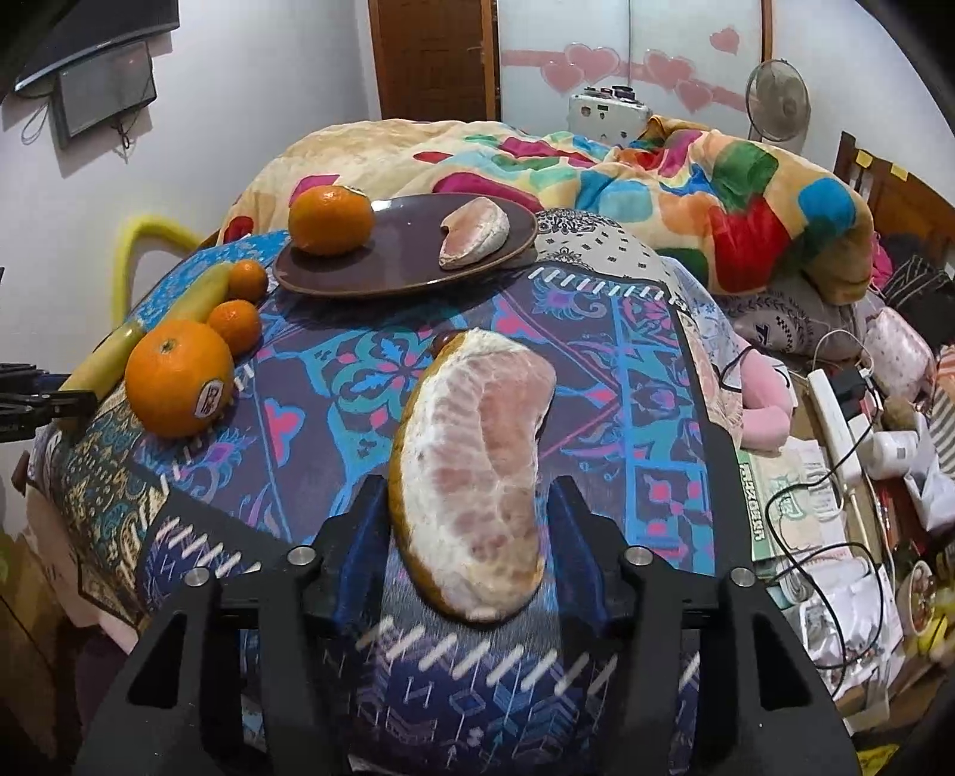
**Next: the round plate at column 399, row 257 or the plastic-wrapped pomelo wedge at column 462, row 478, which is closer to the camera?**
the plastic-wrapped pomelo wedge

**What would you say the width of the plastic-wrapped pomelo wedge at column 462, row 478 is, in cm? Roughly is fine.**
around 5 cm

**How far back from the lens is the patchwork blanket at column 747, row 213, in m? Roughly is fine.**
around 0.39 m

